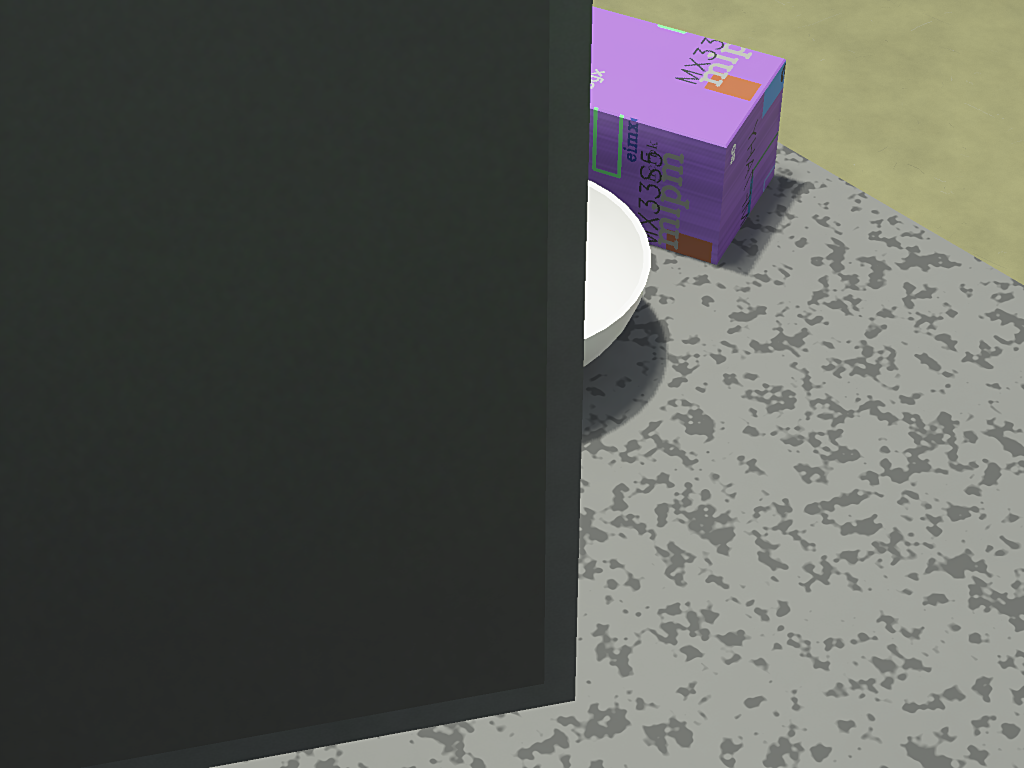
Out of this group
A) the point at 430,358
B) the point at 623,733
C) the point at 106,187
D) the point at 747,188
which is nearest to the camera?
the point at 106,187

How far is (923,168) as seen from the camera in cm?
206.1

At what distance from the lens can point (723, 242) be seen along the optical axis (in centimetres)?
93.1

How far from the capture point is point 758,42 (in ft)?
7.275

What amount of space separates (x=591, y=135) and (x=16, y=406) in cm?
49.9

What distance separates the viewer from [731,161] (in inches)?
35.43

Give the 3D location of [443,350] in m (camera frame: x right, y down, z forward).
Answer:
(-0.016, -0.008, 0.469)

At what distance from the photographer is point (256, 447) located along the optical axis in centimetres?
47.7

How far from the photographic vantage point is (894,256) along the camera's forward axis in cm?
93.7

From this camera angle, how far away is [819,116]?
212.3cm

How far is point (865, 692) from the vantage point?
76.1cm

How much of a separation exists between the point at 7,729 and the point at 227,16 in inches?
8.66

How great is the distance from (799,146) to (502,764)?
4.694ft

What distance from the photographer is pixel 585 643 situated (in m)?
0.779

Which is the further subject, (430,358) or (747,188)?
(747,188)

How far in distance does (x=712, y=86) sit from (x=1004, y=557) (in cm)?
25.0

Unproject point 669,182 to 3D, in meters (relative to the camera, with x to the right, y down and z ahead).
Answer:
(0.070, -0.089, 0.913)

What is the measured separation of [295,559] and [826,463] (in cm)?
38.4

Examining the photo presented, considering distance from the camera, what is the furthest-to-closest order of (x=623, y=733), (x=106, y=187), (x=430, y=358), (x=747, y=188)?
1. (x=747, y=188)
2. (x=623, y=733)
3. (x=430, y=358)
4. (x=106, y=187)

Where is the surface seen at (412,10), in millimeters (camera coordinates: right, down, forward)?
(-19, -73, 404)

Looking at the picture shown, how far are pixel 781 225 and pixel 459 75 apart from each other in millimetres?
553

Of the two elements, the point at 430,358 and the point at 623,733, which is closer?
the point at 430,358

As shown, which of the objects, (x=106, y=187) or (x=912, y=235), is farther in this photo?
(x=912, y=235)
